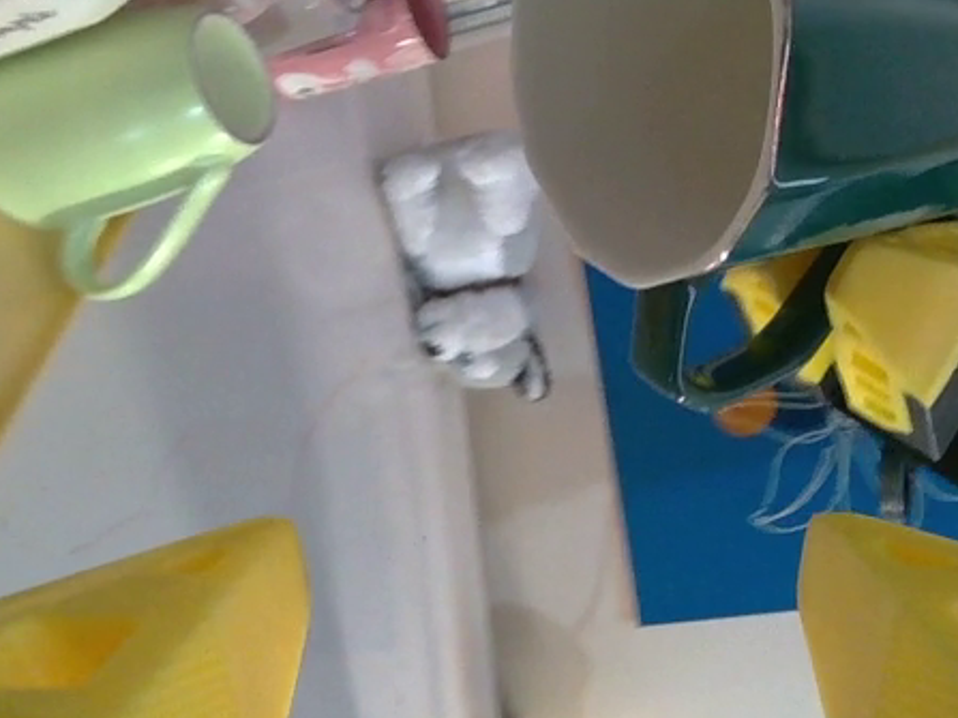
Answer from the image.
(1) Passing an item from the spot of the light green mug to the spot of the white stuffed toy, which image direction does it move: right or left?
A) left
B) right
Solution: B)
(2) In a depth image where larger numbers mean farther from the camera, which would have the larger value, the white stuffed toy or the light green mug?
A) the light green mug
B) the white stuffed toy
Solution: B)
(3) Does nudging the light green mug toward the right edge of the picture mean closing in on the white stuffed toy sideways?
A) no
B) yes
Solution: B)
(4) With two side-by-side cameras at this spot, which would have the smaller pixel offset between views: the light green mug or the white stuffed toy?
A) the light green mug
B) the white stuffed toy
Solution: B)
